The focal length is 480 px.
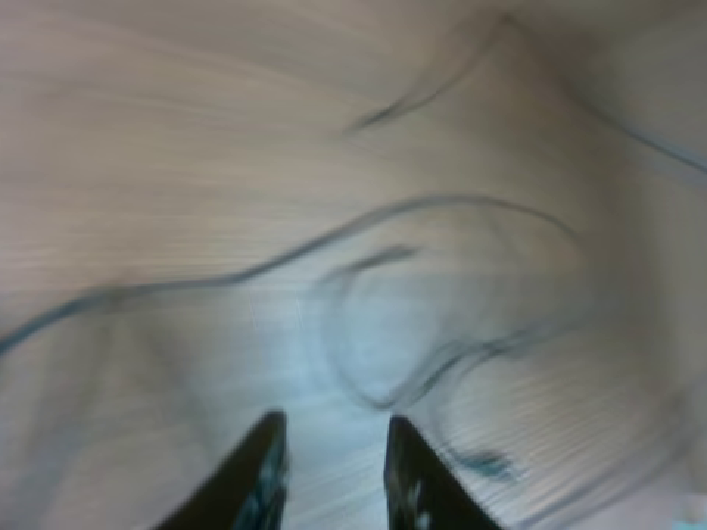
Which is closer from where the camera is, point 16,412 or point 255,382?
point 16,412

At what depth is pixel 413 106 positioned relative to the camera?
0.477 metres

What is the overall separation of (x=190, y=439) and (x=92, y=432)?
0.053 m

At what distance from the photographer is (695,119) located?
80.1 cm

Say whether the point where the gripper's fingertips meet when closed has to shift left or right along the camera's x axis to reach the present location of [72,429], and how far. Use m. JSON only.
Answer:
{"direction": "left", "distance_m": 0.135}

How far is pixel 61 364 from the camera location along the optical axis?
233 millimetres

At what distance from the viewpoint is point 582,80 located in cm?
82.8

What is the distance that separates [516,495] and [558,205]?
38.1 cm

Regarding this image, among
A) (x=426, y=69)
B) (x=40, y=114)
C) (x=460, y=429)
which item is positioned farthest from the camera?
(x=426, y=69)

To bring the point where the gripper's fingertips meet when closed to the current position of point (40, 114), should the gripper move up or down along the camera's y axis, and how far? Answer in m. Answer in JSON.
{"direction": "up", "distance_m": 0.115}

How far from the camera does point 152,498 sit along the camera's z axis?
0.248 metres

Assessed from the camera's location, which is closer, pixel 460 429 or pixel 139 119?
pixel 139 119

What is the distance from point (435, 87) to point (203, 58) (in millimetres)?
269

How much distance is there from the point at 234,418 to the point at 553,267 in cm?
46.5

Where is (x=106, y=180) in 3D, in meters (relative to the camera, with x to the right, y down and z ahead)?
(-0.139, -0.048, 0.266)

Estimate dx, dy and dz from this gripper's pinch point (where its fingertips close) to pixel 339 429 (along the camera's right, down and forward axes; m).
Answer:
(-0.007, 0.082, 0.242)

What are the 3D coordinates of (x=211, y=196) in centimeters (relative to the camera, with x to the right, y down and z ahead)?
(-9.2, -4.4, 30.8)

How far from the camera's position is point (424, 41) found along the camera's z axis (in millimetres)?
516

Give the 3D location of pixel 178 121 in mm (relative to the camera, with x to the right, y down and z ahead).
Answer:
(-112, -92, 304)

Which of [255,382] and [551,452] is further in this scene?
[551,452]

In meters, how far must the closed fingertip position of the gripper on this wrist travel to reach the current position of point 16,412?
0.199

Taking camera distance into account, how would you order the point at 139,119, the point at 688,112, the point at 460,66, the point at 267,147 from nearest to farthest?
the point at 139,119, the point at 267,147, the point at 460,66, the point at 688,112

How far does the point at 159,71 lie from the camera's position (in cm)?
30.2

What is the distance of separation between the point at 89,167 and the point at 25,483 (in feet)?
0.532

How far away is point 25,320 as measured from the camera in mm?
227

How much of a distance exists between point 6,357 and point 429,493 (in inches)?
9.18

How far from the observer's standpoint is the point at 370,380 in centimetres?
36.6
